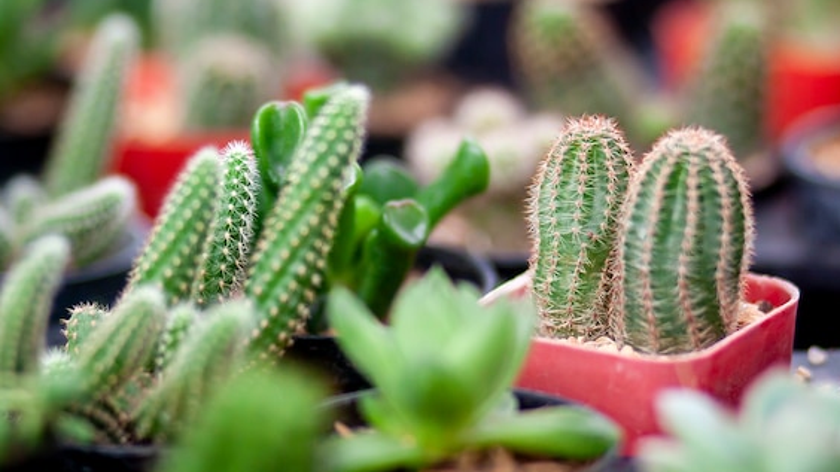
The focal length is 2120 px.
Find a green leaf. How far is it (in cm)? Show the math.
Pixel: (551, 432)
Edge pixels: (474, 432), (620, 434)
Span in the image = sqrt((620 - 474)^2 + (434 - 432)^2) = 146 px
Real span ≈ 2.8 cm
Depth = focal length * real span / span in the image = 2120 * 2.8 / 146 = 40.7 cm
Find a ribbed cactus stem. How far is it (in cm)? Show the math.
Pixel: (304, 219)
Edge pixels: (259, 353), (352, 85)
Span in the image = sqrt((352 - 259)^2 + (353 - 85)^2) = 284 px
Real span ≈ 6.1 cm
Depth = focal length * real span / span in the image = 2120 * 6.1 / 284 = 45.5 cm
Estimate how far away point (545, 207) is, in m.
0.470
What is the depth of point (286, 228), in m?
0.458
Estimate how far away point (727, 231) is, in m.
0.447
